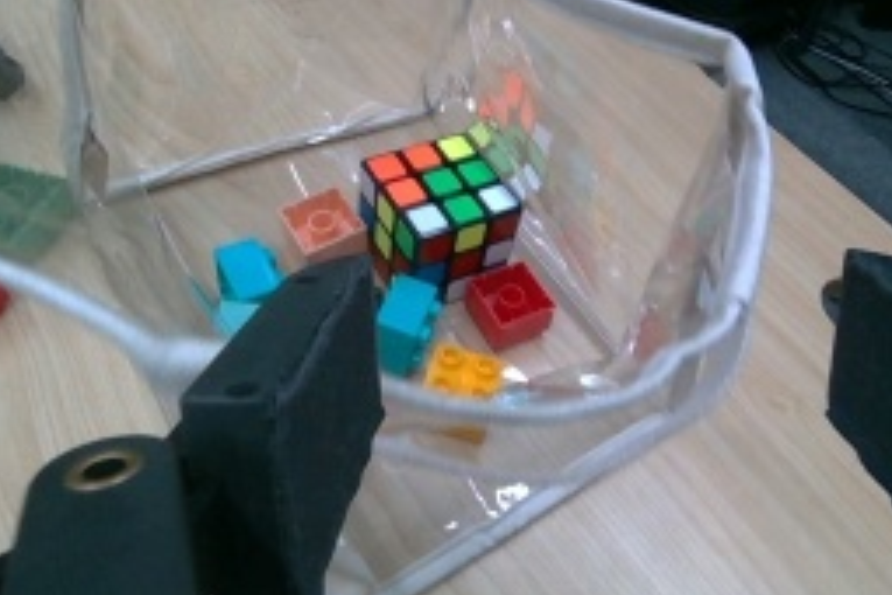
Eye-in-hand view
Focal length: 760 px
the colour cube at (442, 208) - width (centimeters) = 7.2
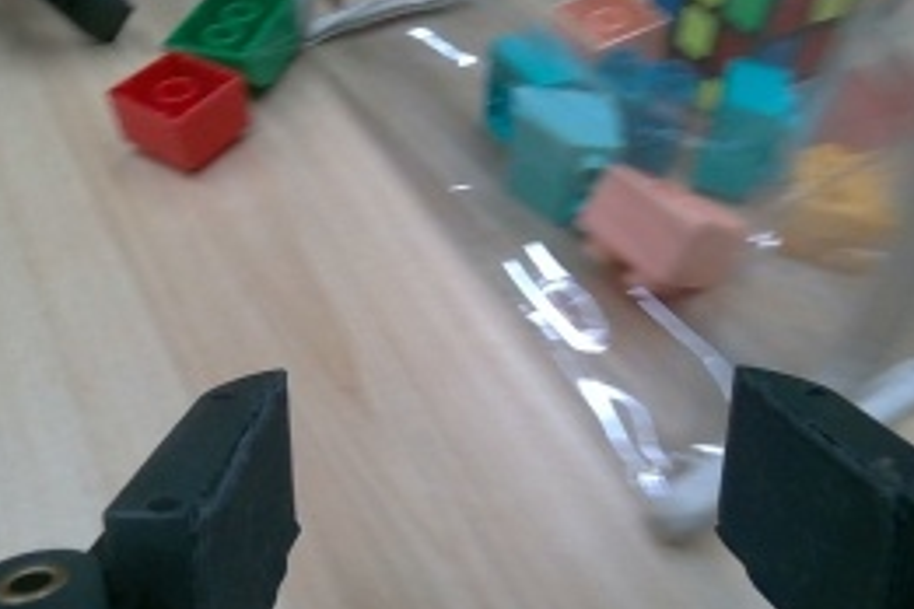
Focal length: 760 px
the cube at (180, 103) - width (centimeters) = 4.0
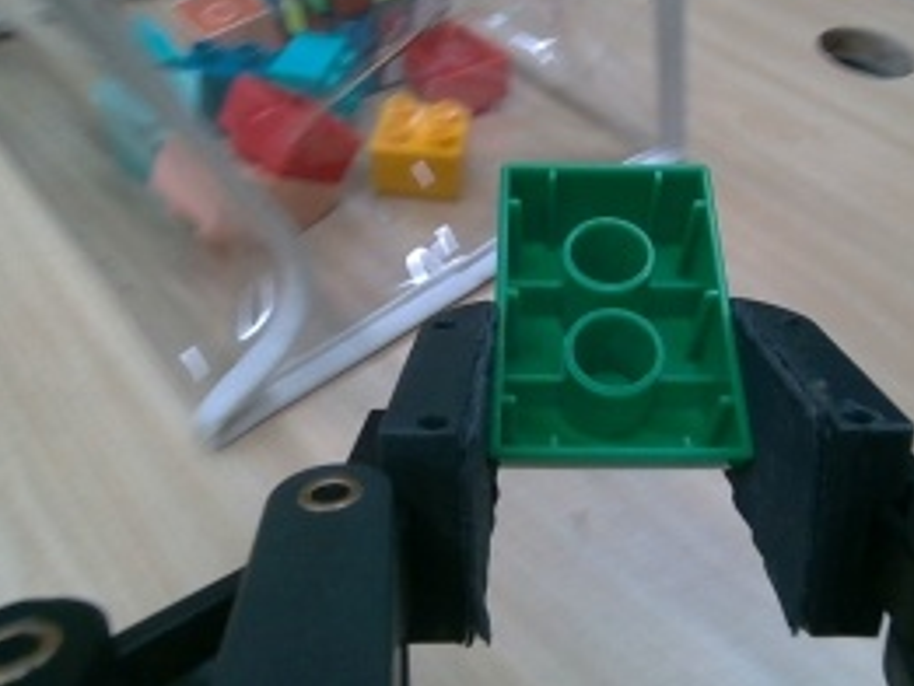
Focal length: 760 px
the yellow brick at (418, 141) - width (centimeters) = 3.2
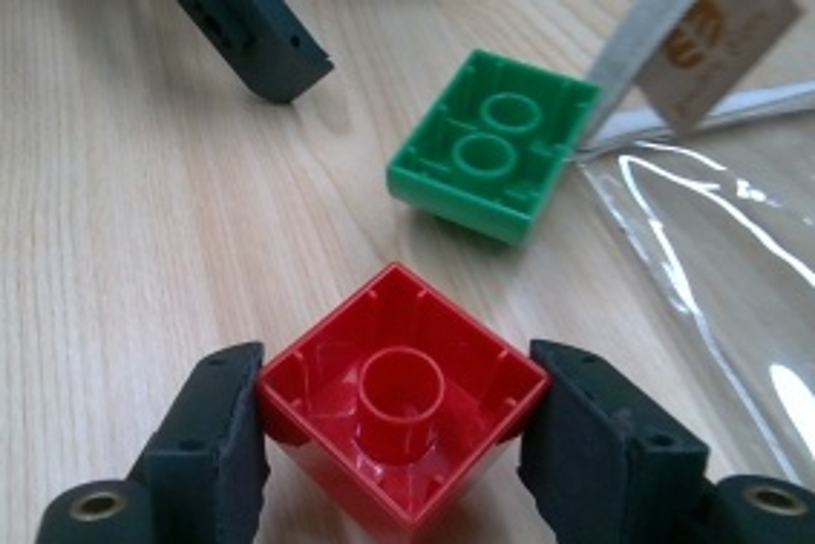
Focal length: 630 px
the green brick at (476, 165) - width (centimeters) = 3.1
